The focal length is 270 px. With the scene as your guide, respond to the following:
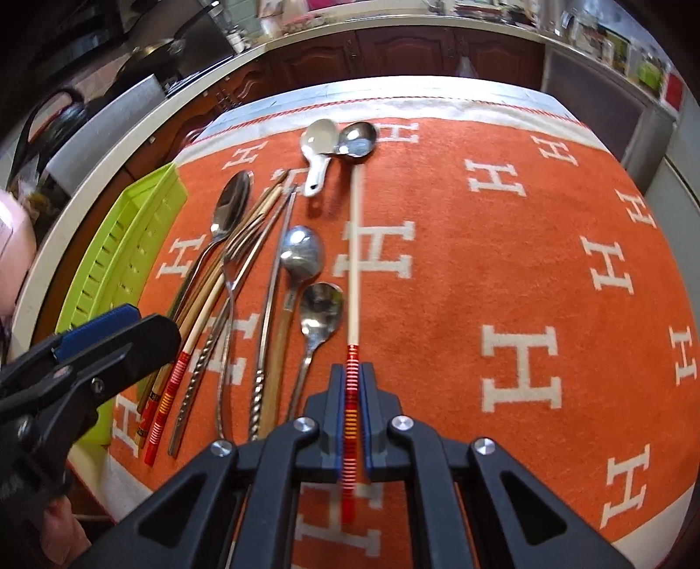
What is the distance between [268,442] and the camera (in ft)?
0.23

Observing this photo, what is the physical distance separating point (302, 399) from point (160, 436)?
11.1 centimetres

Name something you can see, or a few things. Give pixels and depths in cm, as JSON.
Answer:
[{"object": "white ceramic spoon", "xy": [317, 151], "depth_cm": 21.7}]

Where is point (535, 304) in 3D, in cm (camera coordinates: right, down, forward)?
(10.4, 0.1, 12.5)

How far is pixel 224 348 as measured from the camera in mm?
149

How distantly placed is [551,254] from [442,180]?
0.10 m

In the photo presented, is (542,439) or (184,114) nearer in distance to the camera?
(542,439)

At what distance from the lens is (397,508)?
0.311 feet

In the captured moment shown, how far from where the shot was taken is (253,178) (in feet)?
0.76

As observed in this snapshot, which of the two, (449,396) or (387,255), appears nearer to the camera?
(449,396)

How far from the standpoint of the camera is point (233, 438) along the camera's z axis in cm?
12.4

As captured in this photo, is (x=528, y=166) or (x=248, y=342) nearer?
(x=248, y=342)

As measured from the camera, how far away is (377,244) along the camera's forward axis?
164 mm

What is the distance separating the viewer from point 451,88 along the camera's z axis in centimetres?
28.0

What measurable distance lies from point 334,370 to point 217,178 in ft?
0.86

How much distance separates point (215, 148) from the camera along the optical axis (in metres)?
0.30

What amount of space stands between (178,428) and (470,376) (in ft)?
0.56

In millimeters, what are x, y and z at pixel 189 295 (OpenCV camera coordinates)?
(-123, -5, 177)
